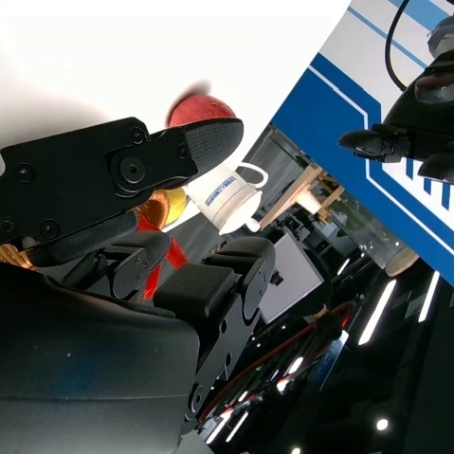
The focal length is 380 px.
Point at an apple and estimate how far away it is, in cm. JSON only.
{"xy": [201, 106], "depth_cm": 40.1}
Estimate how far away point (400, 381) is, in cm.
311.7
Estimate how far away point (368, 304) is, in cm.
432.3
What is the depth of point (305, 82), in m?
1.195
